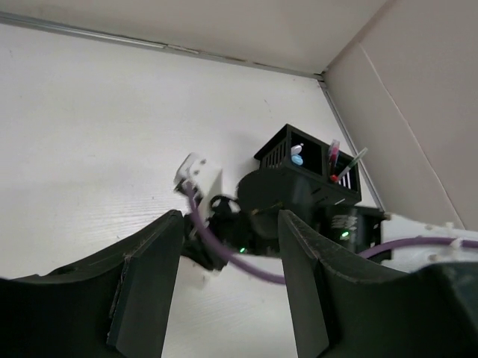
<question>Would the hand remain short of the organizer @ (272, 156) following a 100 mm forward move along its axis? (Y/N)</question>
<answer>Y.</answer>
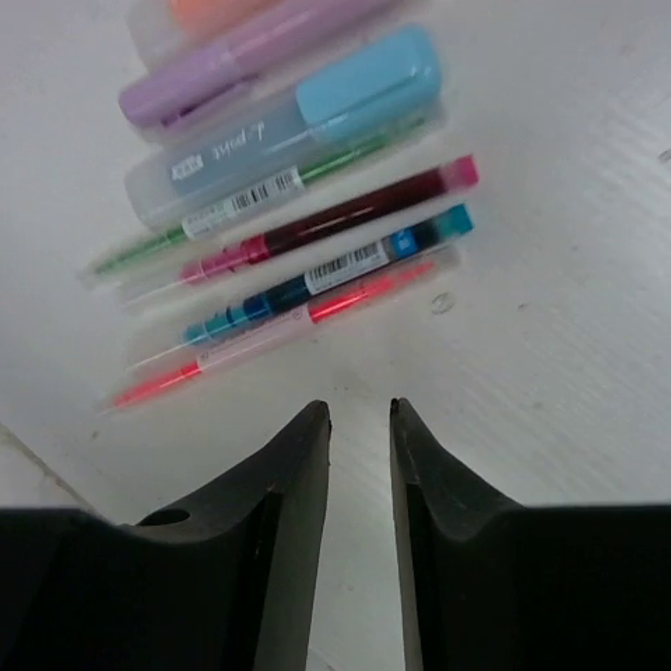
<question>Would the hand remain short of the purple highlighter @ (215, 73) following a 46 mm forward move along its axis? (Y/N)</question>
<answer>Y.</answer>
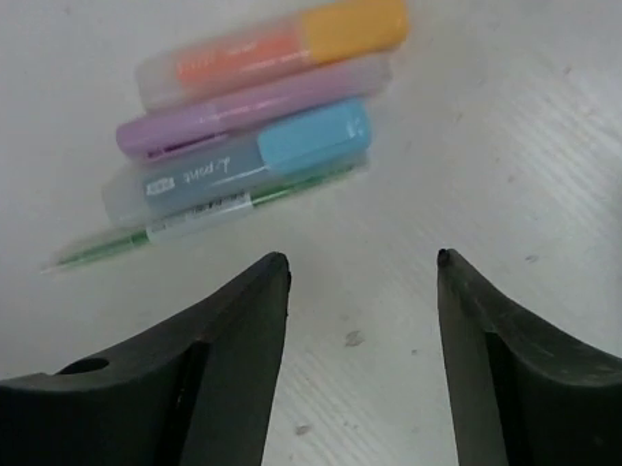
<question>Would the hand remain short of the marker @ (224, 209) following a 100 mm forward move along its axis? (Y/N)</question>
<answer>N.</answer>
